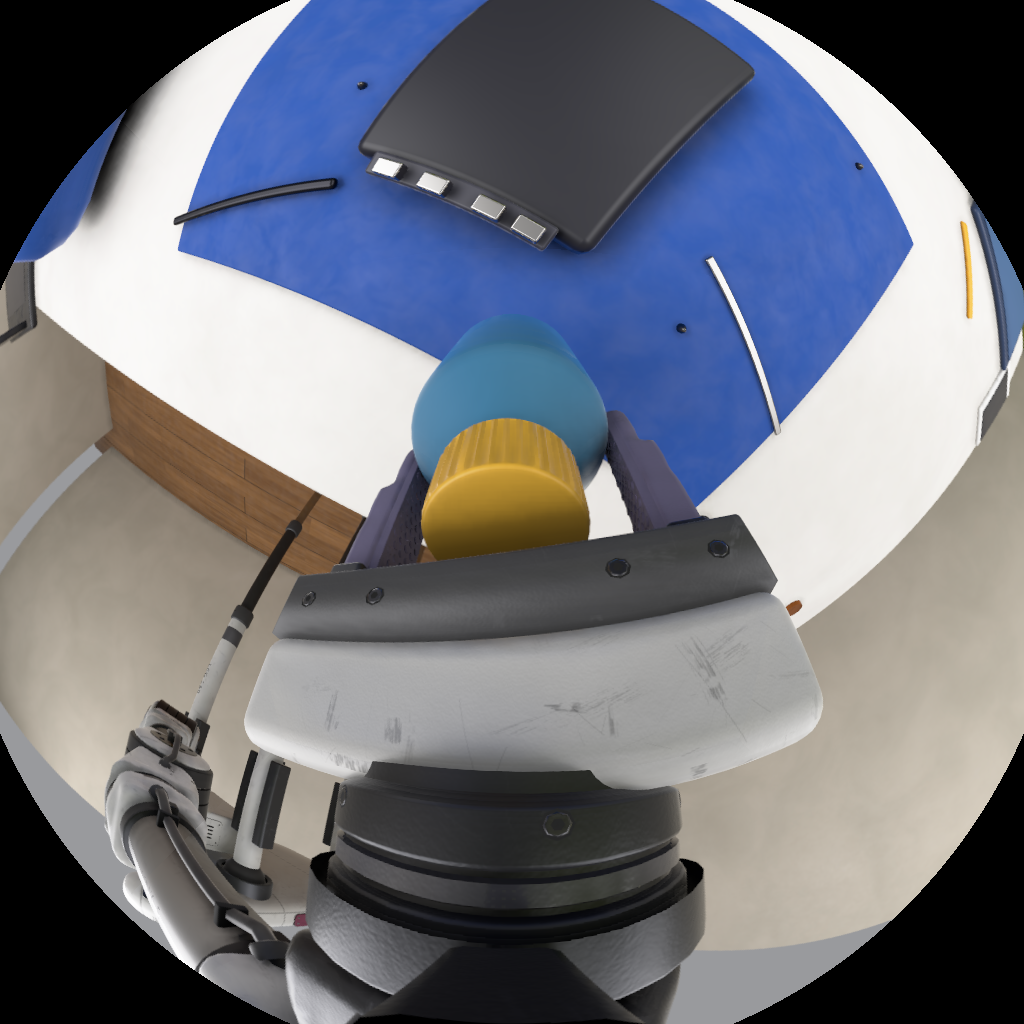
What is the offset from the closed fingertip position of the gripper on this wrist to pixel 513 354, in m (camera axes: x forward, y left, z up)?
(-0.048, 0.001, 0.022)

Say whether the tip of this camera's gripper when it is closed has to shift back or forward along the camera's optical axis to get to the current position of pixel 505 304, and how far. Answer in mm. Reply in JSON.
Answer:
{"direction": "forward", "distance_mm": 107}

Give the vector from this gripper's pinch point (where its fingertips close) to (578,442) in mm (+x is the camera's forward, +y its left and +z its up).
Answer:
(-44, -20, -7)

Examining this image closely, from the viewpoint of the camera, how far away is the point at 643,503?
0.090 m

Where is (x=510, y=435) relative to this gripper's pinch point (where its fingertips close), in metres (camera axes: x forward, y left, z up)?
(-0.063, 0.002, -0.009)

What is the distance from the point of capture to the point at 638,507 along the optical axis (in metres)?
0.097

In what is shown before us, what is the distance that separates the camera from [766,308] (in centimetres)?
22.2

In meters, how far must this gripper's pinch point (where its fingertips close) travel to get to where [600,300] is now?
0.199

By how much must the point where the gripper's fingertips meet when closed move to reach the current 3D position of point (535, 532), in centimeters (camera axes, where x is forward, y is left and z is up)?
(-6.2, -0.4, -3.5)

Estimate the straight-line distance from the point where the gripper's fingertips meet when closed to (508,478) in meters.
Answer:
0.076

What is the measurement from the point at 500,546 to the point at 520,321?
118mm

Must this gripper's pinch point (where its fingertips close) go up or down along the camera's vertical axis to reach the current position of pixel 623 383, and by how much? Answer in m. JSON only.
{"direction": "up", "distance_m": 0.094}

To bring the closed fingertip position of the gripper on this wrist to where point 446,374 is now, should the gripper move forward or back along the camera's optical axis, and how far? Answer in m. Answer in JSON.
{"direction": "back", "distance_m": 0.043}

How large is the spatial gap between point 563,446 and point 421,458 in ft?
0.183

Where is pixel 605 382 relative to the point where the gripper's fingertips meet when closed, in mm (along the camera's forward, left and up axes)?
(148, -88, 94)

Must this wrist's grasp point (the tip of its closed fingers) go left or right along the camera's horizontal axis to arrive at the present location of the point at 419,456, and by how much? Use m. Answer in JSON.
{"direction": "left", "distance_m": 0.037}

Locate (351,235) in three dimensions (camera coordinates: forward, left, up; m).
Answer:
(0.208, 0.146, 0.252)

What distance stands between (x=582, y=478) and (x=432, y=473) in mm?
53

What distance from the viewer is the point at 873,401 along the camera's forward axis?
0.256 metres

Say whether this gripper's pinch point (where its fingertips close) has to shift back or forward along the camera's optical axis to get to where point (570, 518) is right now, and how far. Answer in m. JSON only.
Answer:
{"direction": "back", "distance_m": 0.065}
